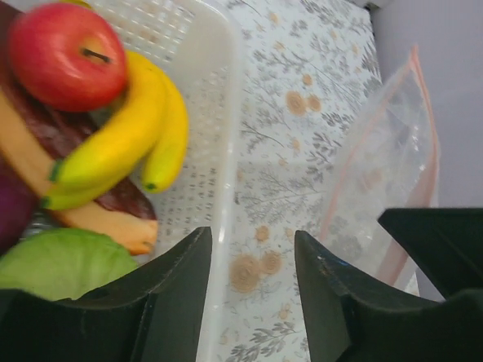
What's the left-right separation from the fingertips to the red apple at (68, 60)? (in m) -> Maybe 0.129 m left.
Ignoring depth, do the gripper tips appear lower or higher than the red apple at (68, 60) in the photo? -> In the photo, the gripper tips appear lower than the red apple at (68, 60).
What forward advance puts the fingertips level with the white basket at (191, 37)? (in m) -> About 0.238 m.
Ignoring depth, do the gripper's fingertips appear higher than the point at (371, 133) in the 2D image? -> No.
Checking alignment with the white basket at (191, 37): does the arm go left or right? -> left
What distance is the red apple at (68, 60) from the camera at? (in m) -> That's 0.220 m.
